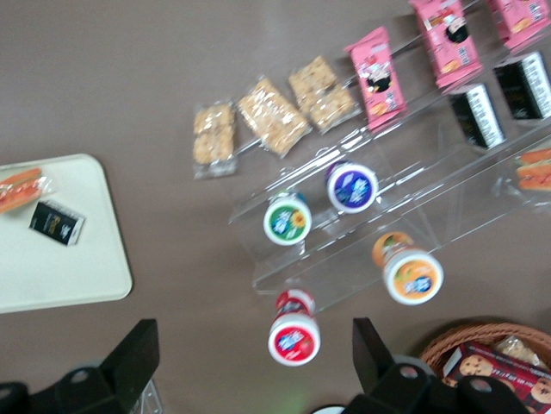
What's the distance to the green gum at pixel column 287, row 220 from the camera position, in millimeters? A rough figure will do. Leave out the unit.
390

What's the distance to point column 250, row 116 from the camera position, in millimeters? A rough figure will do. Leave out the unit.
507

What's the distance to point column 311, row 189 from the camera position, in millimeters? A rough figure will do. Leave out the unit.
552

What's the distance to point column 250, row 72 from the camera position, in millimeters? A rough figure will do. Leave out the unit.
518

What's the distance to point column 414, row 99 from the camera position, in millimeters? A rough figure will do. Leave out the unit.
512

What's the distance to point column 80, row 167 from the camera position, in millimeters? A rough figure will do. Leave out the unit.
564

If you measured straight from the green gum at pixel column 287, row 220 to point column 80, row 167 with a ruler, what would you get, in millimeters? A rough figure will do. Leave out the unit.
400

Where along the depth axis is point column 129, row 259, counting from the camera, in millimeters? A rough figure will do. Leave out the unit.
598

